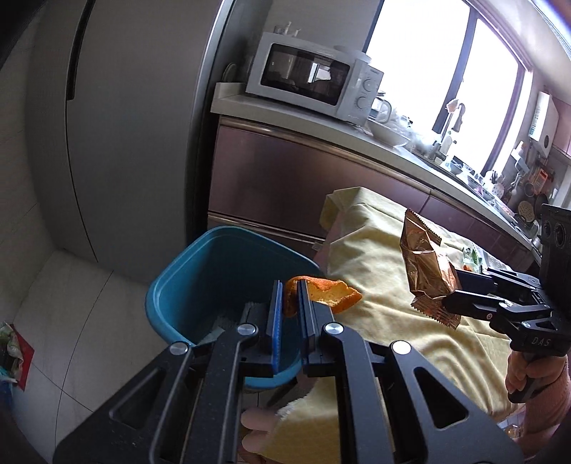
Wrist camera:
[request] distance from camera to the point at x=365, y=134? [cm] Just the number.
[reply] 70
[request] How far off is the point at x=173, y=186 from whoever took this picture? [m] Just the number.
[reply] 0.55
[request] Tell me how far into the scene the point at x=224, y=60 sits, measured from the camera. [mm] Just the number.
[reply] 463
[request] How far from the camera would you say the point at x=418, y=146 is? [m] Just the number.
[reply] 1.02
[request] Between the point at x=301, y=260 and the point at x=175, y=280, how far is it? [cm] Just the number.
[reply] 18
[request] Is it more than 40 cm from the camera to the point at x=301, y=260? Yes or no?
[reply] no
